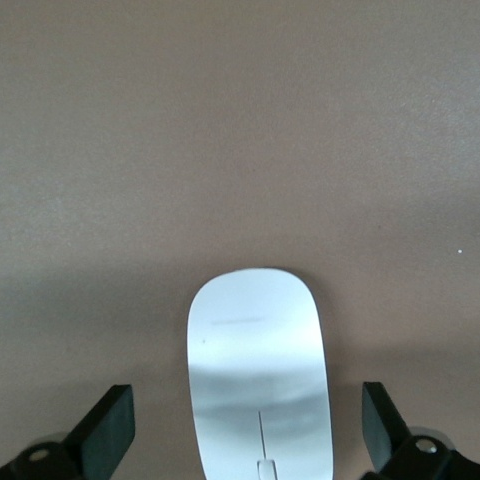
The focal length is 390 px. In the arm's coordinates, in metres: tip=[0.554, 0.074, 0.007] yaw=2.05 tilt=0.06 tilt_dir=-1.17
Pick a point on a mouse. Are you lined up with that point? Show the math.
Mouse: at (255, 351)
Going straight down, the gripper lands at: (250, 389)
Offset right in the image: about 0.003 m
Offset up in the image: about 0.017 m
Image right, in the arm's axes = (cos(yaw), sin(yaw)) = (cos(2.05), sin(2.05)) = (-0.461, 0.887)
Image up, in the arm's axes = (-sin(yaw), cos(yaw)) = (-0.887, -0.461)
Move = offset right * image right + offset up * image up = 0.003 * (-0.461, 0.887) + 0.017 * (-0.887, -0.461) = (-0.016, -0.005) m
Goal = tip + move = (0.554, 0.074) + (-0.016, -0.005) = (0.538, 0.069) m
Distance to move = sqrt((-0.016)^2 + (-0.005)^2) = 0.017 m
Lined up (within 0.02 m)? 0.017 < 0.02, so yes
